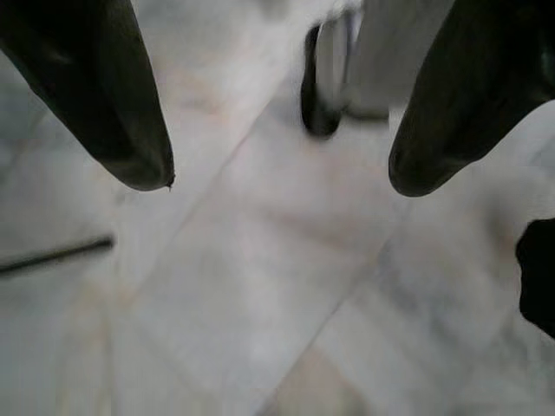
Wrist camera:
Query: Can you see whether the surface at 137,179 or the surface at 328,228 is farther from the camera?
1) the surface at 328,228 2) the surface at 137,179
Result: 1
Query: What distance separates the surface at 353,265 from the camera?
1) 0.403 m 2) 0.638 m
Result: 2
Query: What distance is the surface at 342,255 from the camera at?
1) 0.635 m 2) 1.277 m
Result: 1
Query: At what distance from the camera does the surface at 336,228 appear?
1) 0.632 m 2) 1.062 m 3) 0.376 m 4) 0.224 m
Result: 1
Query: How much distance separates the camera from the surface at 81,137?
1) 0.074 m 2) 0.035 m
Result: 1
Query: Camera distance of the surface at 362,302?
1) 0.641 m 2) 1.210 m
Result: 1
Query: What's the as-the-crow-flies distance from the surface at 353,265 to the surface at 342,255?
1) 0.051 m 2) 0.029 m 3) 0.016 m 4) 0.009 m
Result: 2
